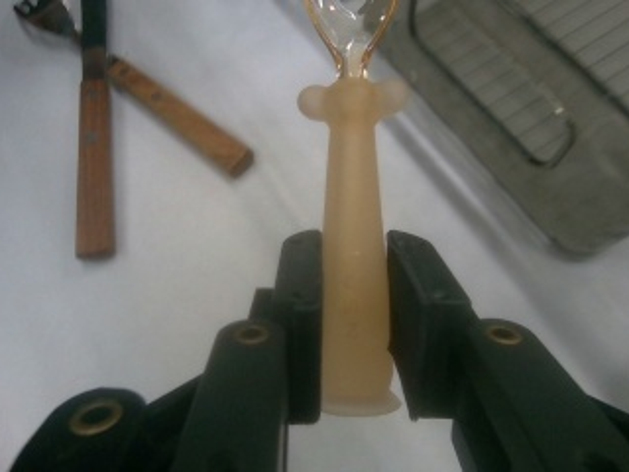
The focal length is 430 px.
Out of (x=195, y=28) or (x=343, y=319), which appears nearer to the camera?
(x=343, y=319)

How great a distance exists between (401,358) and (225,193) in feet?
0.481

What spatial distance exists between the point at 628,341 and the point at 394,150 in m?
0.122

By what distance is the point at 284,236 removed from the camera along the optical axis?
0.193 m

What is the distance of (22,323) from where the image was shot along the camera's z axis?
0.193 m

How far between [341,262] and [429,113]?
150 millimetres

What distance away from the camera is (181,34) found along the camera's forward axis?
243 mm

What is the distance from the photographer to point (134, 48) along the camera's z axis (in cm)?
24.3

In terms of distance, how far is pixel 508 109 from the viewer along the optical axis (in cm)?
19.9

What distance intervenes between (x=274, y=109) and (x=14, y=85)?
155 mm

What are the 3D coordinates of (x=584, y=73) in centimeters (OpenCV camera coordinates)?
(7.5, -4.5, 11.7)

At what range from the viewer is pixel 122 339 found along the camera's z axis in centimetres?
18.5

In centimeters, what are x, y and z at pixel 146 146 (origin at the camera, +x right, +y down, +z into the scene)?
(-8.6, -4.6, 21.9)

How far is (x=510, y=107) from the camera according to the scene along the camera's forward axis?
0.199 metres

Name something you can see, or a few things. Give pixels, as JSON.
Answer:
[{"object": "clear plastic spoon", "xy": [352, 246]}]

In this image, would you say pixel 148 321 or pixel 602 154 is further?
pixel 148 321

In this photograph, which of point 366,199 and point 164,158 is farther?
point 164,158

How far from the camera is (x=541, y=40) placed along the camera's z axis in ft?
0.404
